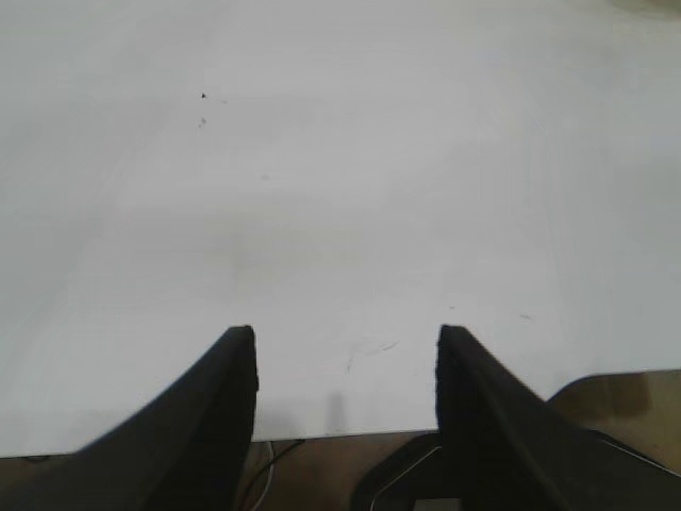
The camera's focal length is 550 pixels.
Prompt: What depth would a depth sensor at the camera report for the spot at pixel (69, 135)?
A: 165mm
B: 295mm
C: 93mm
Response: B

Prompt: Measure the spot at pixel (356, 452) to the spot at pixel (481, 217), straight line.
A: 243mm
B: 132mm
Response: B

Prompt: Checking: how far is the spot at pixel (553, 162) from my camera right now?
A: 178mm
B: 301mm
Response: B

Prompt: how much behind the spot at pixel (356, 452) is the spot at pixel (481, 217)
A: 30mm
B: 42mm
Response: B

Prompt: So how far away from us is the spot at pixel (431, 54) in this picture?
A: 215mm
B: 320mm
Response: B

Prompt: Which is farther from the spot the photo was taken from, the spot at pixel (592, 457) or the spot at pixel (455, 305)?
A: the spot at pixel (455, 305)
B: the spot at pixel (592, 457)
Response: A

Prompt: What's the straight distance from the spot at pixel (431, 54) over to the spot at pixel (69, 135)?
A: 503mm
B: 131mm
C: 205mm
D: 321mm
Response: C

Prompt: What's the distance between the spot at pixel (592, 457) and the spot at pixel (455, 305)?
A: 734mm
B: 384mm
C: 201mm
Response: C

